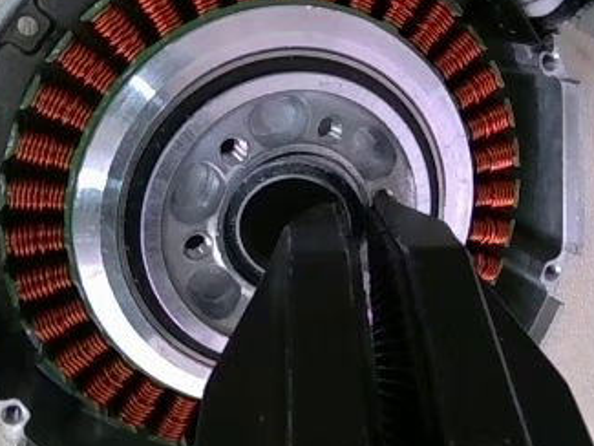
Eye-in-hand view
* **distance between pixel (136, 276) and pixel (165, 377) (millimetres):** 15
* **pixel (362, 24) observed depth (millimetres):** 98
* **estimated depth of pixel (209, 419) (millimetres):** 61
* **pixel (136, 276) depth from viewpoint (millimetres):** 101
* **line length pixel (37, 229) to pixel (92, 152) (millimetres):** 14
* **front-most of pixel (507, 328), pixel (165, 377):** pixel (507, 328)
